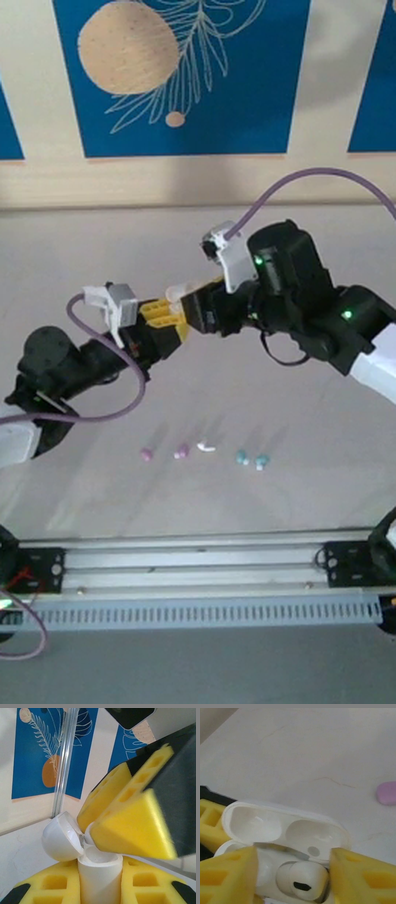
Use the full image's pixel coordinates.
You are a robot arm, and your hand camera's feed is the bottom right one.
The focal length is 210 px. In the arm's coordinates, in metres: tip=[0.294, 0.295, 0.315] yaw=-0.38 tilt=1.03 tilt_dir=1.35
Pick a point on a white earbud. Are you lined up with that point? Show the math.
White earbud: at (302, 880)
Going straight down, the gripper lands at: (293, 857)
Error right in the image ≈ 0.004 m
Error up in the image ≈ -0.010 m
Image right, in the arm's axes = (cos(yaw), sin(yaw)) = (cos(-0.38), sin(-0.38)) = (0.929, -0.371)
Image up, in the arm's axes = (-sin(yaw), cos(yaw)) = (0.371, 0.929)
Move = error right × image right + error up × image up = 0.004 × (0.929, -0.371) + (-0.010) × (0.371, 0.929) = (0.000, -0.011) m
Target = tip + move = (0.294, 0.295) + (0.000, -0.011) = (0.294, 0.284) m
Length of the move = √(0.000² + (-0.011)²) = 0.011 m
Lined up (within 0.02 m)? 0.011 < 0.02, so yes
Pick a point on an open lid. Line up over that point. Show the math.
Open lid: at (286, 828)
Going straight down, the gripper lands at: (293, 857)
Error right in the image ≈ -0.001 m
Error up in the image ≈ 0.011 m
Image right, in the arm's axes = (cos(yaw), sin(yaw)) = (cos(-0.38), sin(-0.38)) = (0.929, -0.371)
Image up, in the arm's axes = (-sin(yaw), cos(yaw)) = (0.371, 0.929)
Move = error right × image right + error up × image up = -0.001 × (0.929, -0.371) + 0.011 × (0.371, 0.929) = (0.003, 0.011) m
Target = tip + move = (0.294, 0.295) + (0.003, 0.011) = (0.297, 0.306) m
Length of the move = √(0.003² + 0.011²) = 0.011 m
Lined up before moving (within 0.02 m)? 0.011 < 0.02, so yes
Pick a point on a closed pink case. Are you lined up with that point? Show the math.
Closed pink case: at (393, 792)
Going straight down, the gripper lands at: (293, 857)
Error right in the image ≈ 0.118 m
Error up in the image ≈ 0.160 m
Image right, in the arm's axes = (cos(yaw), sin(yaw)) = (cos(-0.38), sin(-0.38)) = (0.929, -0.371)
Image up, in the arm's axes = (-sin(yaw), cos(yaw)) = (0.371, 0.929)
Move = error right × image right + error up × image up = 0.118 × (0.929, -0.371) + 0.160 × (0.371, 0.929) = (0.169, 0.105) m
Target = tip + move = (0.294, 0.295) + (0.169, 0.105) = (0.463, 0.400) m
Length of the move = √(0.169² + 0.105²) = 0.199 m
Lined up (within 0.02 m)? 0.199 ≥ 0.02, so no
